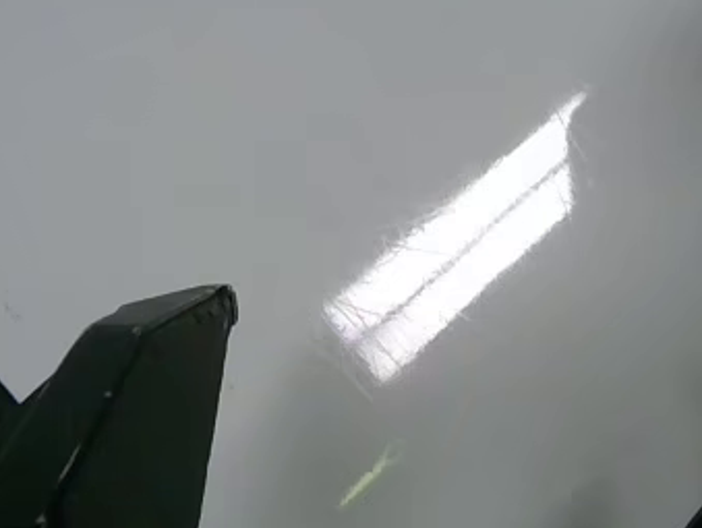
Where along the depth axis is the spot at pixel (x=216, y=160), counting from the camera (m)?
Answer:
0.149
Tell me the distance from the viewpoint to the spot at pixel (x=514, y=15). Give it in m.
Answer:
0.168
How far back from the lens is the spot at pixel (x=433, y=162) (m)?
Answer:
0.153
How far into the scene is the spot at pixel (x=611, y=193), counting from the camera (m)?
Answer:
0.154
